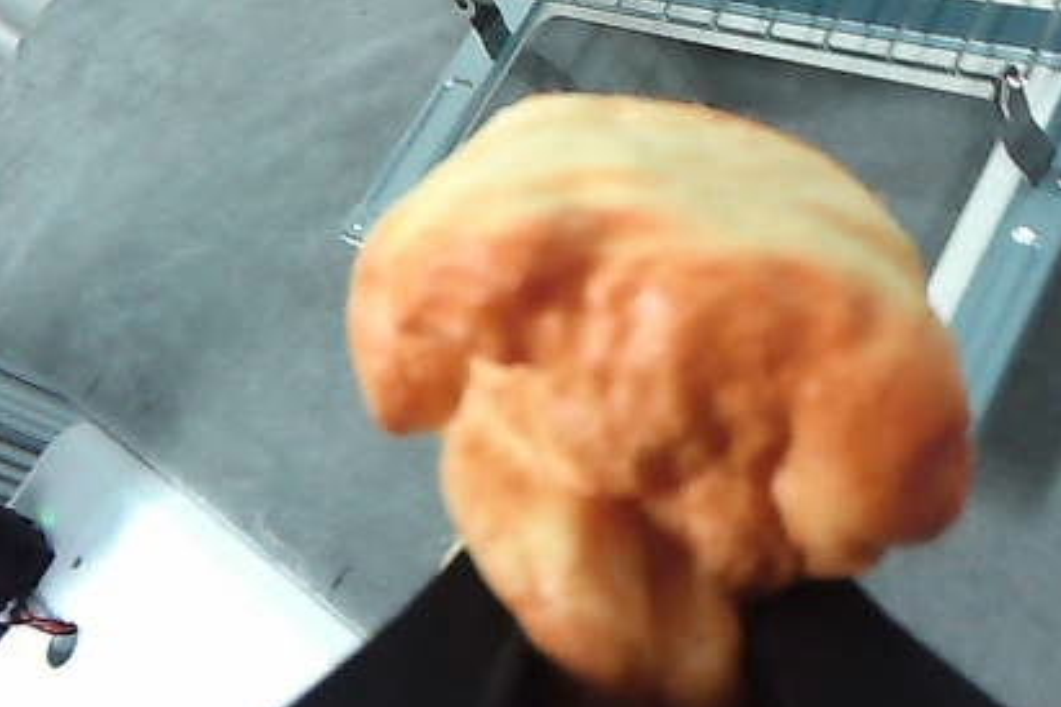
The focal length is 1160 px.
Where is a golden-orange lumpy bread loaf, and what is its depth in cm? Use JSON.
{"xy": [656, 321], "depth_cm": 8.0}
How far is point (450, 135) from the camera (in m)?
0.510
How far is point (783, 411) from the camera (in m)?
0.083
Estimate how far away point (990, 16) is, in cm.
39.5
